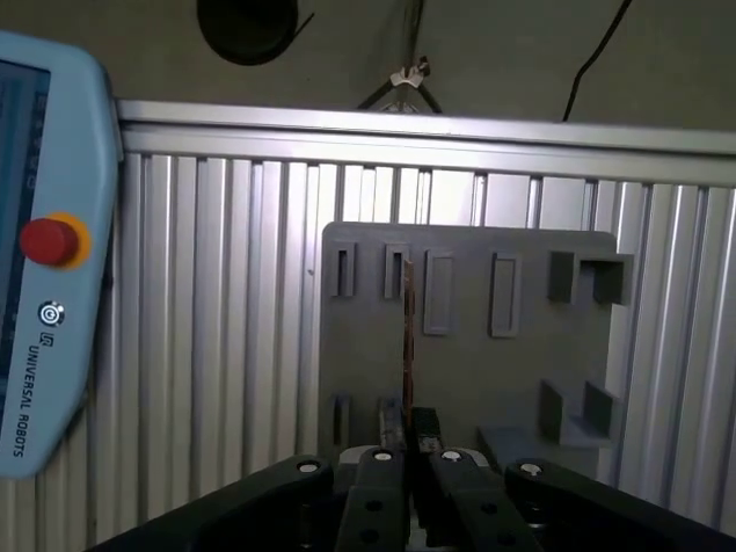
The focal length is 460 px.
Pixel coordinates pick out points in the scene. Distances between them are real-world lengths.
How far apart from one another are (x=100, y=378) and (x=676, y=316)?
0.426 metres

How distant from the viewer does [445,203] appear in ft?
1.067

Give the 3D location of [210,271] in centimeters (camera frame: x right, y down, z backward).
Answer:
(-11.4, -0.3, -33.1)

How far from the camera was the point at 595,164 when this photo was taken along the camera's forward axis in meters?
0.323

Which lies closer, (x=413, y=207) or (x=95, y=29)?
(x=413, y=207)

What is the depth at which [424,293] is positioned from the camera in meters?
0.313

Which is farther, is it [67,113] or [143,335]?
[143,335]

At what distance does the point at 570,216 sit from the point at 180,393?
1.023ft

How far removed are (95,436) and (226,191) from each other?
0.211 meters

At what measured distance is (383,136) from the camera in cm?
32.4

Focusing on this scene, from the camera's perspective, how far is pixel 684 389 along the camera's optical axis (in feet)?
1.092

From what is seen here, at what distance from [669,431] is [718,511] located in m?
0.073

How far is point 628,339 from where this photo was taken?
1.087 ft

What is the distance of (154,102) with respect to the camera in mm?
320

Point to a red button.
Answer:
[48,242]

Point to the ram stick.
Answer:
(408,335)

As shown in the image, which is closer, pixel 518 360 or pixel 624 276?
pixel 624 276

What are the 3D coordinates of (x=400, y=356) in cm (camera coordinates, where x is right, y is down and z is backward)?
(2.3, 5.7, -32.6)

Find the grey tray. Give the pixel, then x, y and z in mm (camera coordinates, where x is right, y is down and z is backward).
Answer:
(483, 370), at (83, 68, -327)

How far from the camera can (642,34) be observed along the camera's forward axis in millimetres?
1088
